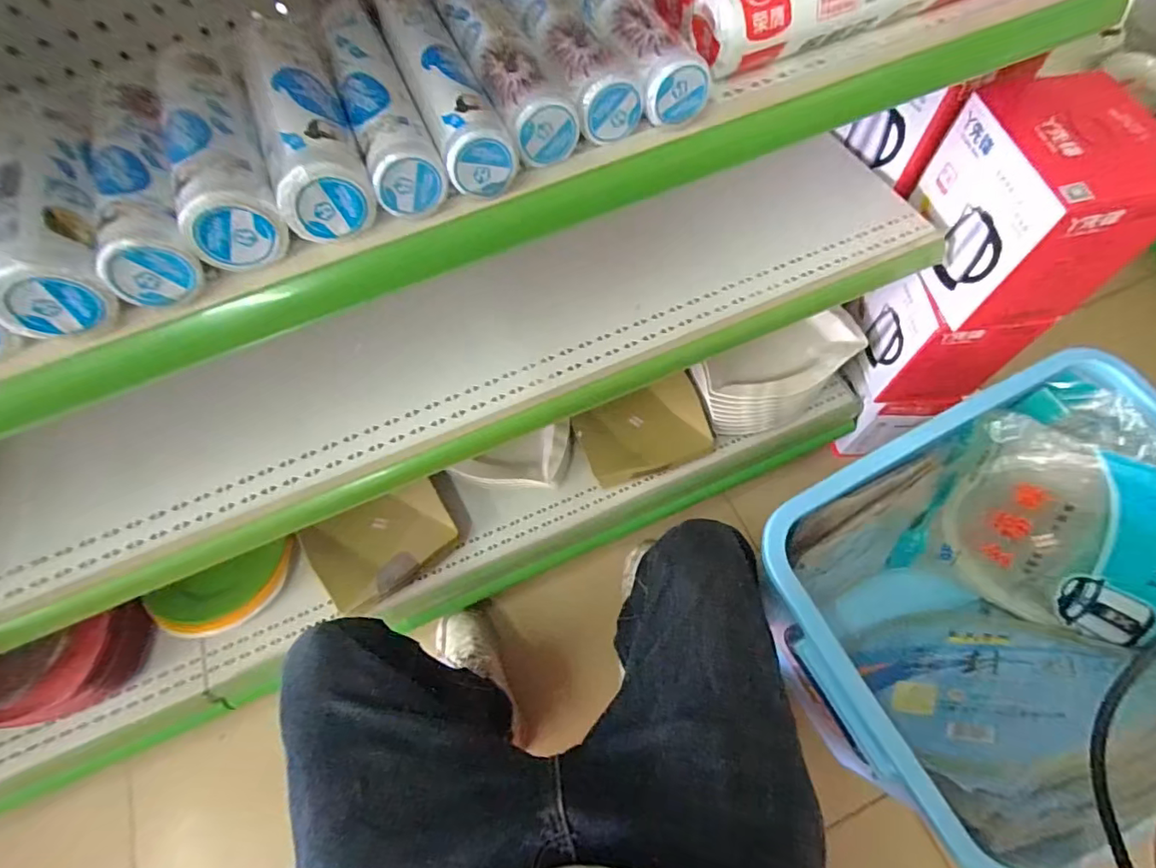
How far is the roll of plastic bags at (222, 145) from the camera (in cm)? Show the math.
Endpoints: (175, 46), (248, 270)
Actual size ~ 16.1 cm
Apparent size = sqrt((248 - 175)**2 + (270 - 46)**2) = 236 px
Focal length ~ 540 px
Depth = focal length * actual size / apparent size = 540 * 16.1 / 236 = 36.8 cm
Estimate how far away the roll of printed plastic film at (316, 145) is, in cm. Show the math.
Endpoints: (264, 20), (339, 241)
Actual size ~ 16.2 cm
Apparent size = sqrt((339 - 264)**2 + (241 - 20)**2) = 233 px
Depth = focal length * actual size / apparent size = 540 * 16.2 / 233 = 37.5 cm
